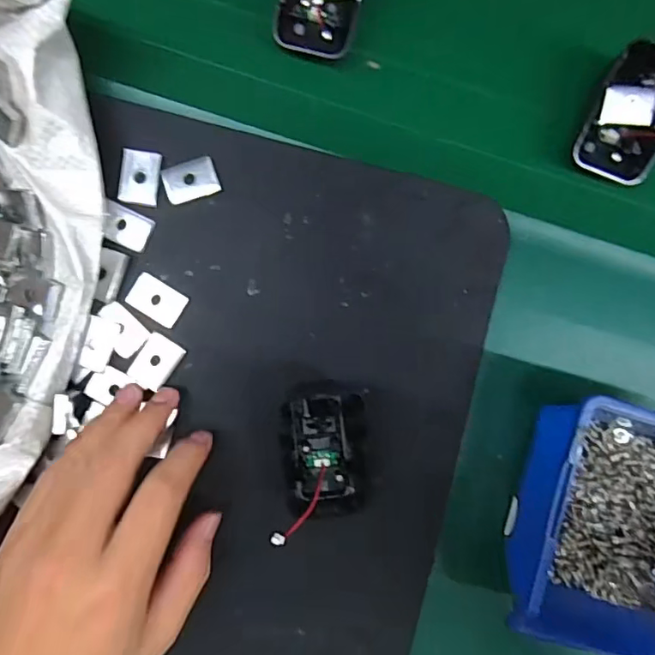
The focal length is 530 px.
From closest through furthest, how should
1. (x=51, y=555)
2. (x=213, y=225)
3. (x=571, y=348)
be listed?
1. (x=51, y=555)
2. (x=213, y=225)
3. (x=571, y=348)

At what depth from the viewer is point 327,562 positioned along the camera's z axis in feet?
1.001

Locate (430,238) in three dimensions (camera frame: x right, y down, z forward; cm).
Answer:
(5.8, -5.0, 30.0)

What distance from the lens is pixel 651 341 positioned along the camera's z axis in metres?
0.322

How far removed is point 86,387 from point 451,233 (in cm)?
21.7

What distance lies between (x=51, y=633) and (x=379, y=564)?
171 mm

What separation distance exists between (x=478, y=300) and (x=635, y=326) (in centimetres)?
9.5

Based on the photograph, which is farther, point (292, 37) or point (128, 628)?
point (292, 37)

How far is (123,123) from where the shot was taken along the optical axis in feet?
0.897

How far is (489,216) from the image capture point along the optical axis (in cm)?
29.9

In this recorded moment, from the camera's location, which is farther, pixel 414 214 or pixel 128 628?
pixel 414 214

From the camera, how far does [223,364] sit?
291mm

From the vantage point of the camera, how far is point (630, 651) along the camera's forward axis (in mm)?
288

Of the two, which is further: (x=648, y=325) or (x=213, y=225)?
(x=648, y=325)

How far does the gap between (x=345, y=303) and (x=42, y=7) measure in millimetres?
201

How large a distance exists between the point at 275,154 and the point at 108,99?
3.70 inches

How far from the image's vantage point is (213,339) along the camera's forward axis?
0.289 m

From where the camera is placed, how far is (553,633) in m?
0.277

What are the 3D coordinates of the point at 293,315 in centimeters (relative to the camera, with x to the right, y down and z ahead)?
(-1.9, -0.7, 29.6)

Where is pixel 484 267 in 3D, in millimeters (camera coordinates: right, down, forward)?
(88, -34, 303)

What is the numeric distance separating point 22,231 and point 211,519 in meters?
0.173

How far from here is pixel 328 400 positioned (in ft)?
0.955

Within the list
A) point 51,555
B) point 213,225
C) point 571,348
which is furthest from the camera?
point 571,348
